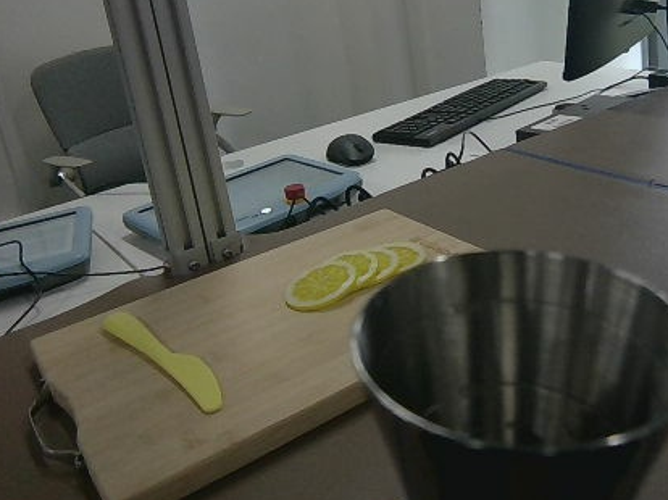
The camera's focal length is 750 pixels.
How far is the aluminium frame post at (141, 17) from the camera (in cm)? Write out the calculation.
Real size ≈ 6.2 cm
Opposite edges: (110, 25), (185, 7)
Size in pixels = sqrt((185 - 110)^2 + (25 - 7)^2) = 77 px
Distance = focal length * real size / size in pixels = 750 * 6.2 / 77 = 60.4 cm
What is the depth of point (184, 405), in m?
0.467
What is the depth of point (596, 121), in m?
1.021
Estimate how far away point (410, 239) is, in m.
0.675
